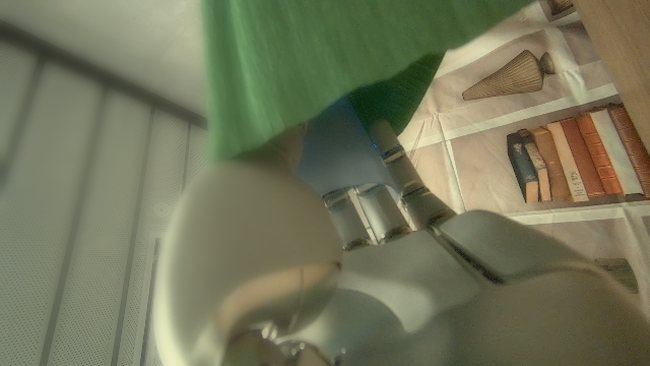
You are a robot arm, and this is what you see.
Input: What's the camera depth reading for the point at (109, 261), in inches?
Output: 38.2 inches
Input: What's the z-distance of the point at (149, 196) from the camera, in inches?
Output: 44.8 inches
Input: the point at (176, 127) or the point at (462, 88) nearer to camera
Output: the point at (462, 88)
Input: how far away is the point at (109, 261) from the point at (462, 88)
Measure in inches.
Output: 54.6 inches
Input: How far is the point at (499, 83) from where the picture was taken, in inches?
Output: 17.2 inches
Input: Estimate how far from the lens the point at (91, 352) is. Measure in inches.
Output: 34.7 inches
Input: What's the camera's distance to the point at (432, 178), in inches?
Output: 18.3 inches
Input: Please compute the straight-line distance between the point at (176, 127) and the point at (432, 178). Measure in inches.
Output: 55.8 inches
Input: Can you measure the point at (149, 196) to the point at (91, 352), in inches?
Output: 23.9 inches
